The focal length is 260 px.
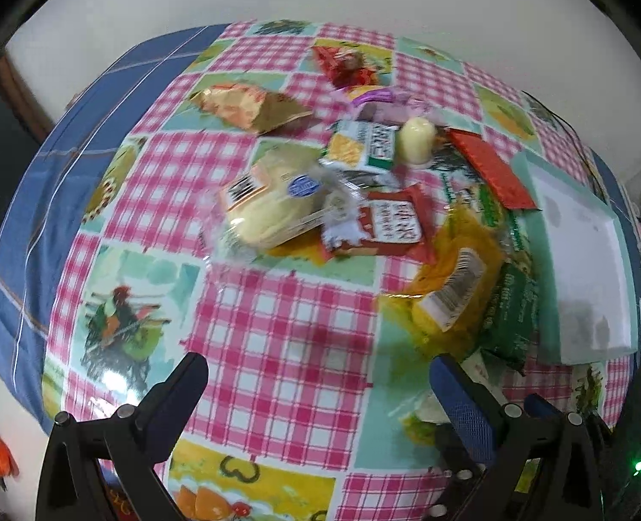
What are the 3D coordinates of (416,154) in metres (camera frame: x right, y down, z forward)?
(0.085, -0.096, 0.210)

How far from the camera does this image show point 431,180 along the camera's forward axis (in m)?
0.22

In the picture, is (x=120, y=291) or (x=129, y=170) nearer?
(x=120, y=291)

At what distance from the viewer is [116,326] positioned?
154 millimetres

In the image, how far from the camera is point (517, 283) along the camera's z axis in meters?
0.16

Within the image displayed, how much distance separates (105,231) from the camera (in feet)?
0.59

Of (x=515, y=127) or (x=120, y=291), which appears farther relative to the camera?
(x=515, y=127)

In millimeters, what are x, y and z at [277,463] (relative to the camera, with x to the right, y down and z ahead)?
(-27, 128, 129)

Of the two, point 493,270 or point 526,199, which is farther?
point 526,199

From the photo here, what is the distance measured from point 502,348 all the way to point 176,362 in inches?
9.01

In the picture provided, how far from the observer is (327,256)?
16.9 centimetres

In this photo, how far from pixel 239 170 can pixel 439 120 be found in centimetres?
19.2

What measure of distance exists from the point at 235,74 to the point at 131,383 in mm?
347

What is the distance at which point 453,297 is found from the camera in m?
0.13

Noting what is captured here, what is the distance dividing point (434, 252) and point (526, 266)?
120mm

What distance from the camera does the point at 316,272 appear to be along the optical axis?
0.18m

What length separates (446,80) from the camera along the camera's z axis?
0.28m

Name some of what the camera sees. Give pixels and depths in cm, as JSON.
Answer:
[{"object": "wrapped bun", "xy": [268, 209], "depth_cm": 14.3}, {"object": "red packet", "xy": [391, 222], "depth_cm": 17.0}, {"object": "orange bag", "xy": [246, 106], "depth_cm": 19.2}, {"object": "pale jelly cup", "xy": [417, 141], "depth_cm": 20.0}]
